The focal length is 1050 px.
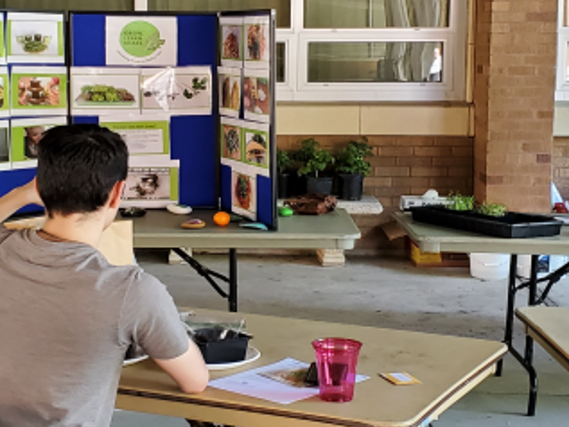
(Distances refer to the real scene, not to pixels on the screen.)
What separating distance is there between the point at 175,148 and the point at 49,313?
2934 millimetres

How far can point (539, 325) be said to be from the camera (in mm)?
3172

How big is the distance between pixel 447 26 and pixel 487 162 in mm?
1080

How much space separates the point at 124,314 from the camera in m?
2.16

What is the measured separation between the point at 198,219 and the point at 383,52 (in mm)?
3372

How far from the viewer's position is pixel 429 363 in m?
2.79

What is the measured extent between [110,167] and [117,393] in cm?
59

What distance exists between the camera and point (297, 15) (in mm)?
7663

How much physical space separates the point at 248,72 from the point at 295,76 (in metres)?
3.11

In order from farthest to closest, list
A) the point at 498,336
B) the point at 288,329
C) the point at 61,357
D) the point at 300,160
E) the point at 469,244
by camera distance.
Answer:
the point at 300,160 > the point at 498,336 > the point at 469,244 > the point at 288,329 > the point at 61,357

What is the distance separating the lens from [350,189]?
284 inches

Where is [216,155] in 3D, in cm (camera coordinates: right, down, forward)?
(-33, -28, 508)

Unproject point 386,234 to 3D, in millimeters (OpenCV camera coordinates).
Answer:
(748, 148, 7867)

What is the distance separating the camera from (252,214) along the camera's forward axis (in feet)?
15.8

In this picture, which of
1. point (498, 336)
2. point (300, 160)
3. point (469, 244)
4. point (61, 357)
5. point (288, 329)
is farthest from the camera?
point (300, 160)

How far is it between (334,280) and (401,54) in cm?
182

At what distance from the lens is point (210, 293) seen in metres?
6.62

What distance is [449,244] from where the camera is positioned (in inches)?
182

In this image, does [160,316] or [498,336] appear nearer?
[160,316]

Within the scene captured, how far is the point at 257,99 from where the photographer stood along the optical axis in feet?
15.1

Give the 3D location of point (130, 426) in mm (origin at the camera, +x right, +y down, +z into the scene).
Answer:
(-654, 897, 4456)

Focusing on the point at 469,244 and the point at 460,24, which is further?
the point at 460,24

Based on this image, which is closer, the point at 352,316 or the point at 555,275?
the point at 555,275
